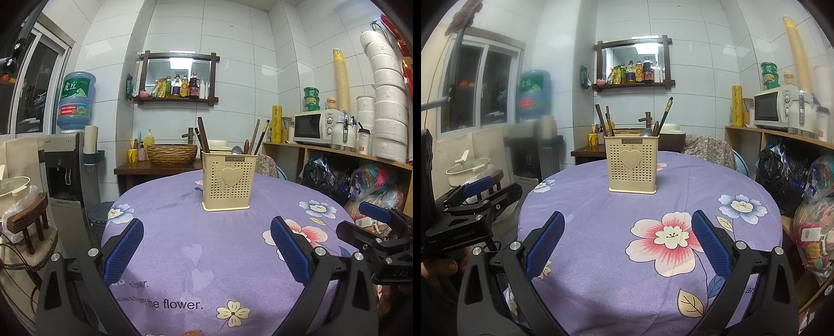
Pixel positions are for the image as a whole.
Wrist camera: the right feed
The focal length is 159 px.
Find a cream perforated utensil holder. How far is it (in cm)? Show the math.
Position in the image: (632, 167)
Edge pixels: (607, 162), (656, 165)
Span in the image = √((656 − 607)² + (165 − 162)²) = 49 px
Real span ≈ 13.0 cm
Distance = focal length × real span / span in the image = 159 × 13.0 / 49 = 42.2 cm
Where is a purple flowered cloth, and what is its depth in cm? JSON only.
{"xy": [602, 207], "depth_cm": 36.1}
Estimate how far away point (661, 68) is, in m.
1.251
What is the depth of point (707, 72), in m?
1.168
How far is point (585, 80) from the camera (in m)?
1.155
